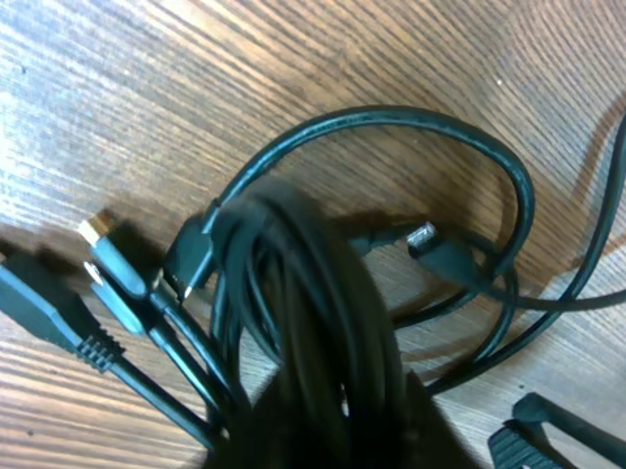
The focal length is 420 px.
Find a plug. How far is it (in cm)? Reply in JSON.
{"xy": [35, 298], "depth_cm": 12.4}
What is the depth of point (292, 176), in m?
0.14
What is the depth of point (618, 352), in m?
0.25
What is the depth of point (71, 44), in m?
0.10
